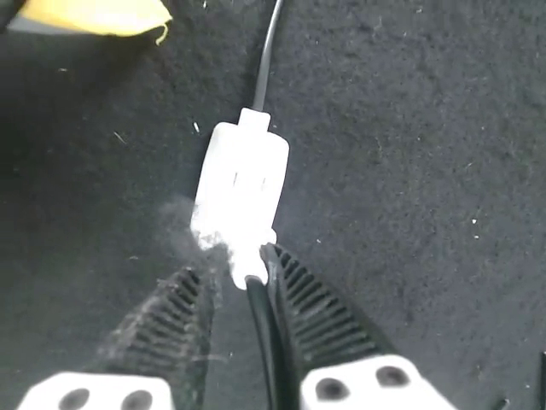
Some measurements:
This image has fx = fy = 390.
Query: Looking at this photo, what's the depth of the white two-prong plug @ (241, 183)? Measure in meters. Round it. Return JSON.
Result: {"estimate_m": 0.15}
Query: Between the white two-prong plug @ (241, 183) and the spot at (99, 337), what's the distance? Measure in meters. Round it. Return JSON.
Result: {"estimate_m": 0.10}
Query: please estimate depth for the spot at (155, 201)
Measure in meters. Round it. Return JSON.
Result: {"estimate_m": 0.15}
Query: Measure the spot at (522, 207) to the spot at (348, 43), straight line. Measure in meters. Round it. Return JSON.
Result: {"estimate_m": 0.11}
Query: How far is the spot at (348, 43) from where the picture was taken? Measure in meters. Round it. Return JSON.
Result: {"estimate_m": 0.15}
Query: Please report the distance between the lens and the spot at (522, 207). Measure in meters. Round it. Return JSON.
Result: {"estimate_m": 0.18}
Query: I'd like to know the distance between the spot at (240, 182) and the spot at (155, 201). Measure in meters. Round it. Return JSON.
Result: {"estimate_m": 0.04}
